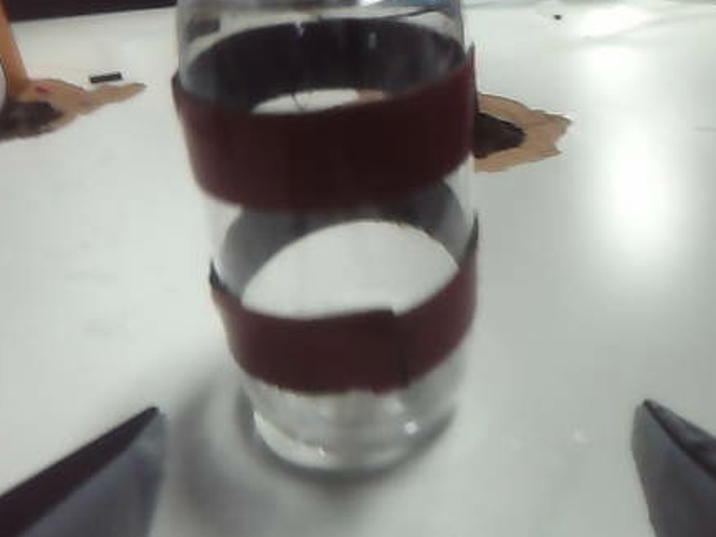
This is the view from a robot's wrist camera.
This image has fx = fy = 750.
Can you tell how far the spot at pixel (425, 298) is from the camera? Report lengths in millimetres. Answer in a sentence.

The spot at pixel (425, 298) has a depth from the camera of 174 millimeters.

Say how far the spot at pixel (425, 298) is from the spot at pixel (675, 493). Report lengths in millimetres. Answer in a sentence.

The spot at pixel (425, 298) and the spot at pixel (675, 493) are 85 millimeters apart.

Given the spot at pixel (672, 27) and the spot at pixel (329, 190), return the one closer to the camera. Answer in a sentence.

For the spot at pixel (672, 27) versus the spot at pixel (329, 190), closer to the camera is the spot at pixel (329, 190).

